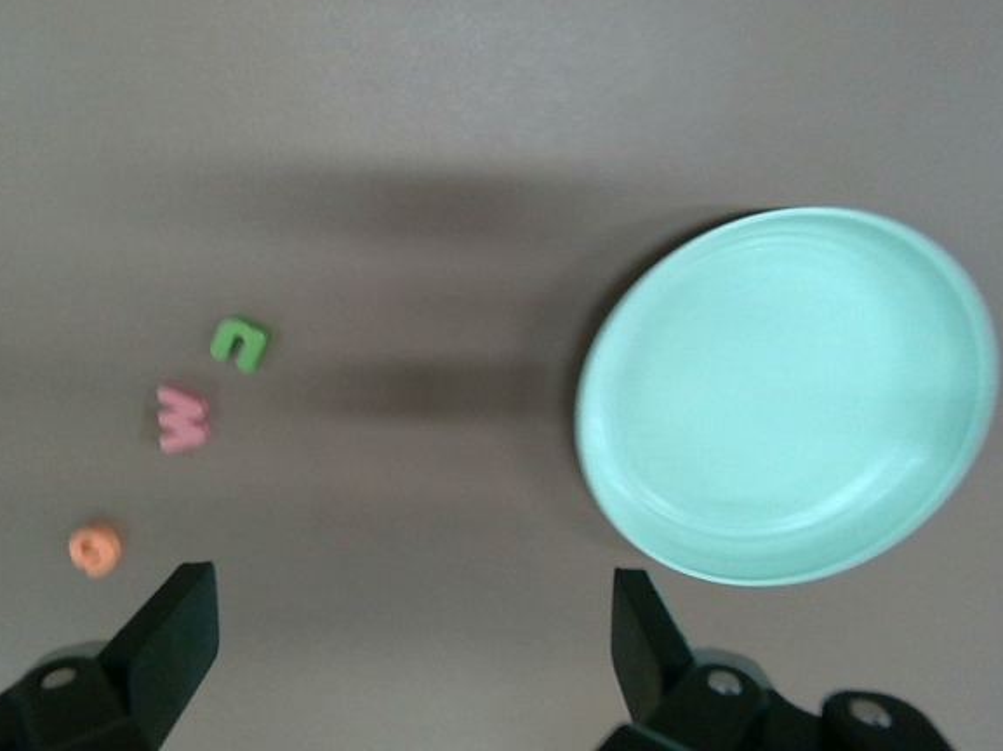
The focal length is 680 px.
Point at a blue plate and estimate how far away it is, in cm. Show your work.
Position in the image: (786, 395)
Opposite edges: (592, 493), (980, 299)
Size in the image = sqrt((980 - 592)^2 + (493 - 299)^2) = 434 px
True size: about 19.8 cm
Distance = focal length * true size / size in the image = 680 * 19.8 / 434 = 31.0 cm
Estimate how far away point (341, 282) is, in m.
0.337
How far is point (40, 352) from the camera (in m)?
0.350
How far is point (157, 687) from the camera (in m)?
0.120
